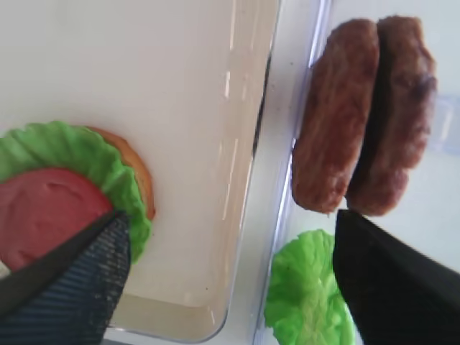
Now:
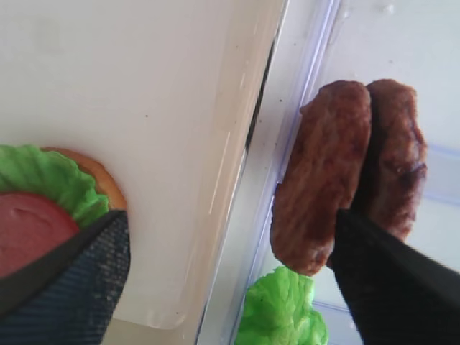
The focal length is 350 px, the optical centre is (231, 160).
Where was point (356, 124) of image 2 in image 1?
[364, 48]
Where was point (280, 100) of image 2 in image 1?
[291, 64]
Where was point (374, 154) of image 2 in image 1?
[385, 75]
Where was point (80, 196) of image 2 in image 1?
[107, 168]
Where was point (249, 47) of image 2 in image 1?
[258, 13]
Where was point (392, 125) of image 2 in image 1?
[400, 47]
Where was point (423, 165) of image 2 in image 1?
[433, 78]
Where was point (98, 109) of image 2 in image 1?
[119, 87]
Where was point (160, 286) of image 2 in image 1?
[187, 261]
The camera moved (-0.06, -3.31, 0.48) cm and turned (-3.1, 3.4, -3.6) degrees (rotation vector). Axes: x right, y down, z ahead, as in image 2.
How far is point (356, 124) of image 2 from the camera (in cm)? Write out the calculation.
Same point in image 1: (364, 48)
Lens distortion: small
With the camera's turn undone = (364, 48) rotated by (3.1, -3.4, 3.6) degrees = (350, 37)
Shift in y = 37 - 124 = -87 px
Pixels from centre = 37 - 160 = -123 px
Depth = (focal length * move down - pixels from centre * move ahead) / shift = (350 * (-3.31) - (-123) * 0.48) / (-87) = (-1158.5 - (-59.04)) / (-87) = -1099.46 / (-87) = 12.6 cm
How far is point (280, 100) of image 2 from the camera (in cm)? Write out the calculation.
Same point in image 1: (291, 64)
Lens distortion: small
With the camera's turn undone = (291, 64) rotated by (3.1, -3.4, 3.6) degrees = (277, 48)
Shift in y = 48 - 100 = -52 px
Pixels from centre = 48 - 160 = -112 px
Depth = (focal length * move down - pixels from centre * move ahead) / shift = (350 * (-3.31) - (-112) * 0.48) / (-52) = (-1158.5 - (-53.76)) / (-52) = -1104.74 / (-52) = 21.2 cm
